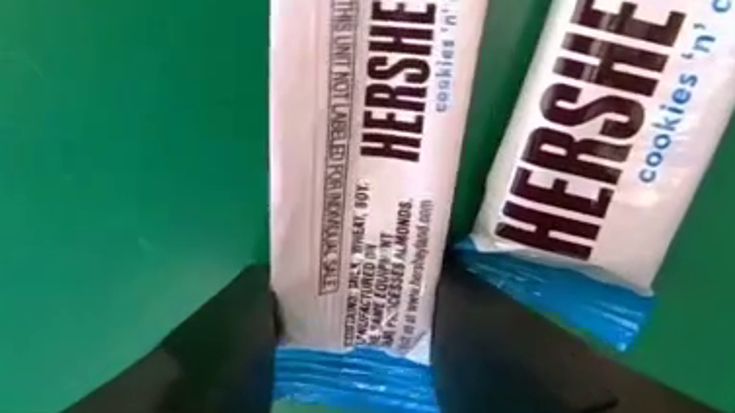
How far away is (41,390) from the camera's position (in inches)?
4.40

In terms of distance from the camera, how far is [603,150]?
0.274 feet

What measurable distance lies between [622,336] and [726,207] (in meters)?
0.024

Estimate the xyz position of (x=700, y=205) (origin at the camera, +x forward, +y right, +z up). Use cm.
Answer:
(9.8, 4.8, 0.0)

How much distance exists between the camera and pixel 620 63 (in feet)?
0.261

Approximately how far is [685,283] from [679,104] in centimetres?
3.4

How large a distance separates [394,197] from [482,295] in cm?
1.9

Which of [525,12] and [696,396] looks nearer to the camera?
[525,12]

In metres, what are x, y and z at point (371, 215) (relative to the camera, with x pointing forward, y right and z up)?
(0.087, 0.000, -0.001)

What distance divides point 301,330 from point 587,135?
0.158ft

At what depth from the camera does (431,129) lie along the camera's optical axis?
82 millimetres

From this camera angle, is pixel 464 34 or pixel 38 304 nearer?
pixel 464 34

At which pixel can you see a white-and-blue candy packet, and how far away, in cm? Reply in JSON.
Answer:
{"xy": [377, 121], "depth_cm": 8.1}

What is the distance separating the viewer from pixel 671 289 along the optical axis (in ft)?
0.339

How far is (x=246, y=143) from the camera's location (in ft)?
0.305

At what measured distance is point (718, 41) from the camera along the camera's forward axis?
0.261 feet

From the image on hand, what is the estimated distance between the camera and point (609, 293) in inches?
3.64

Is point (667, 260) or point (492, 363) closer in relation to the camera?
point (492, 363)
